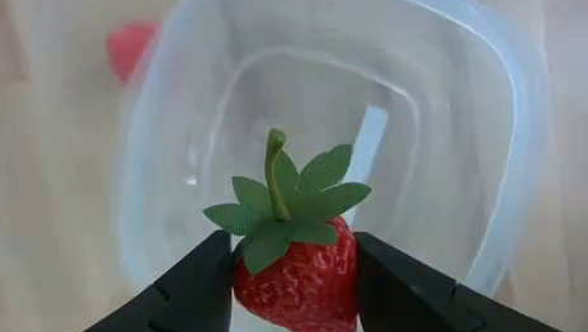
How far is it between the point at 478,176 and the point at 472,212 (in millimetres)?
20

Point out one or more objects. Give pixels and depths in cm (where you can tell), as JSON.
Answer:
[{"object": "clear tupperware bowl", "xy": [492, 223]}, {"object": "toy strawberry", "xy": [292, 270], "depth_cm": 9.2}]

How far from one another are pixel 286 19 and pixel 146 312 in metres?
0.170

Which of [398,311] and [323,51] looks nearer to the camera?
[398,311]

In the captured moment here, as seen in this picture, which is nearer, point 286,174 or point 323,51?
point 286,174

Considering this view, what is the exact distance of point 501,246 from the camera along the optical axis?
0.239 metres

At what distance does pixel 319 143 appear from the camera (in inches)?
8.44

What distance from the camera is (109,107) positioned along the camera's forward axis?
0.196 m

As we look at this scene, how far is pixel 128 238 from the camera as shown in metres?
0.205

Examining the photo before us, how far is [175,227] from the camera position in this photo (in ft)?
0.682

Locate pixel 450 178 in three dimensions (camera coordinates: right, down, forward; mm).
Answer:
(84, 7, 228)

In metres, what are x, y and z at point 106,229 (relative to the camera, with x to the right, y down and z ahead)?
(-0.096, 0.033, 0.203)

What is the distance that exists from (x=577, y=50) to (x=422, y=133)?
0.095 meters

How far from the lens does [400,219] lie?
0.226m

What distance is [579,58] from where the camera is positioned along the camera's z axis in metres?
0.233

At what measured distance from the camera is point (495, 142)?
230 mm

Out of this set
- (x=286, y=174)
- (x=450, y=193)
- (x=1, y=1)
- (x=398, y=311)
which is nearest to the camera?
(x=398, y=311)

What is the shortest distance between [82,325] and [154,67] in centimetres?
13.9
